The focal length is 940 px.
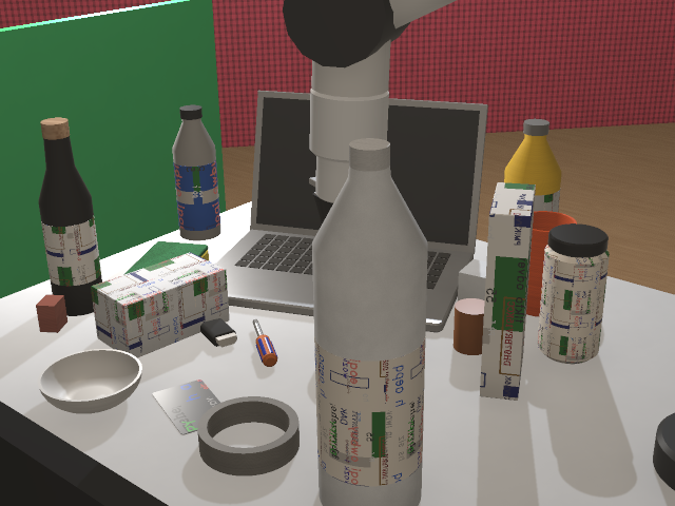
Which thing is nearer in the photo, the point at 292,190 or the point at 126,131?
the point at 292,190

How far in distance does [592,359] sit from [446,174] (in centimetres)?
34.7

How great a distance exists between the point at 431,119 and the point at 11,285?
0.655 m

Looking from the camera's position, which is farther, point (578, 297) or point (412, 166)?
point (412, 166)

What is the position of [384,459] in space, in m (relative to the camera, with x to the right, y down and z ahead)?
(0.037, 0.163, 0.741)

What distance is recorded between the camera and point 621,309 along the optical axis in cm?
111.5

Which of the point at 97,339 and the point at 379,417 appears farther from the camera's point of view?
the point at 97,339

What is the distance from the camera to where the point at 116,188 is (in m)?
1.475

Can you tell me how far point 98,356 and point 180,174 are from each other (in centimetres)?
38.2

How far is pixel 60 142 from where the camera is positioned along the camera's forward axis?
3.453ft

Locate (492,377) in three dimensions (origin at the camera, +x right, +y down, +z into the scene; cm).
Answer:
(15.3, 12.4, 93.1)

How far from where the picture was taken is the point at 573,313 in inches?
38.18

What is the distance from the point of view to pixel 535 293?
1.090m

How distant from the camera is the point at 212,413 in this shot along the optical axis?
879 millimetres

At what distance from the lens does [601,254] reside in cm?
95.7

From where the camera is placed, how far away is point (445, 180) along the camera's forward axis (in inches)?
49.01

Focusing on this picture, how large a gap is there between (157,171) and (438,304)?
62.2 cm
